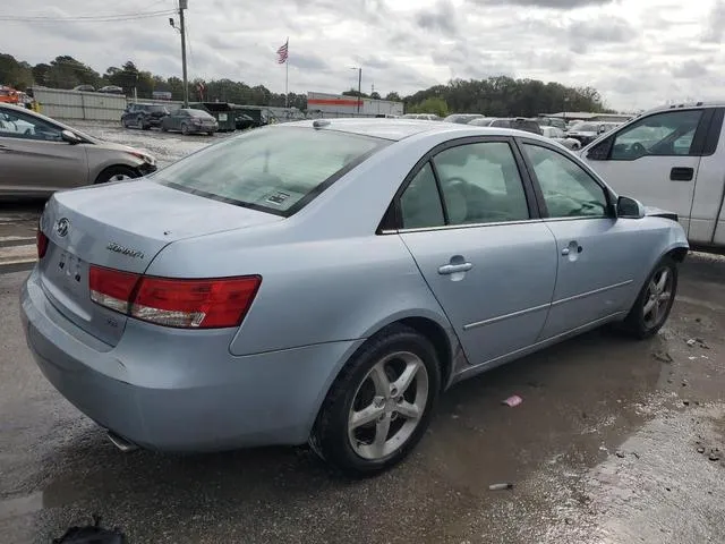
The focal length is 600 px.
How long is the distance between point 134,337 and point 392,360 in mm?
1124

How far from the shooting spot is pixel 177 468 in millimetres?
2695

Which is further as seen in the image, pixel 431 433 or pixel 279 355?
pixel 431 433

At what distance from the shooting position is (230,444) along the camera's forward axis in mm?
2246

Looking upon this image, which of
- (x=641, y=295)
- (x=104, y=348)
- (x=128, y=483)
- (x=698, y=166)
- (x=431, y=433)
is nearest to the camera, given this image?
(x=104, y=348)

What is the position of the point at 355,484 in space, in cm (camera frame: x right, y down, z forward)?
(-3, 94, 267)

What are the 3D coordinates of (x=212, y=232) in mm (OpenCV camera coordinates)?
(-543, -141, 2178)

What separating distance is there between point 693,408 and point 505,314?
60.9 inches

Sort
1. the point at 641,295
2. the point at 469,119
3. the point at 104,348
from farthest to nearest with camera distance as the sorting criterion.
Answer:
the point at 469,119, the point at 641,295, the point at 104,348

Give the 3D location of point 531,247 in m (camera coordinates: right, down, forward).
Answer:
(0.90, -0.13, 3.19)

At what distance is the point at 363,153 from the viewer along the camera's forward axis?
2.76 meters

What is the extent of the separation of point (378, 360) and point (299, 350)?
42 cm

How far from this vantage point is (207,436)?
85.3 inches

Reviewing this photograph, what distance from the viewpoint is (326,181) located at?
2561 millimetres

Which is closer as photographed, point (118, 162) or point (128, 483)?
point (128, 483)

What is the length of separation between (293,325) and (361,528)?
0.89 m

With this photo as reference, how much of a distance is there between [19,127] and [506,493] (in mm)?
7643

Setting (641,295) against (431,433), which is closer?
(431,433)

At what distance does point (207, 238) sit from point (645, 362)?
348 cm

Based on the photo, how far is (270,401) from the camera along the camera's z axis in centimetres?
223

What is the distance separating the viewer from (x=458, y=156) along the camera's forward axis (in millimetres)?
3057

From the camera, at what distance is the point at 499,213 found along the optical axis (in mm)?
3180

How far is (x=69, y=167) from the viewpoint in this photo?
7918mm
